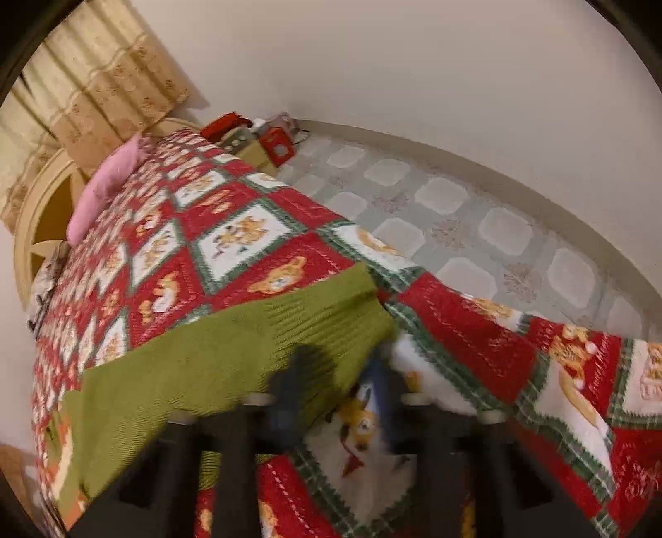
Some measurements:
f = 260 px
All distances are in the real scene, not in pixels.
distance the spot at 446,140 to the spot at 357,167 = 46.1 centimeters
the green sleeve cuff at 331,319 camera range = 13.7 centimeters
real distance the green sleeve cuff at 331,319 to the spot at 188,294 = 13.3 centimeters
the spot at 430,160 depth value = 100.3 centimeters
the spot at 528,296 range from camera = 61.3 centimeters
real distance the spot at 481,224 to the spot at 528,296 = 31.9 centimeters
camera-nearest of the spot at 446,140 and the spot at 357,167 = the spot at 446,140
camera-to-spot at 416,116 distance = 87.0 centimeters
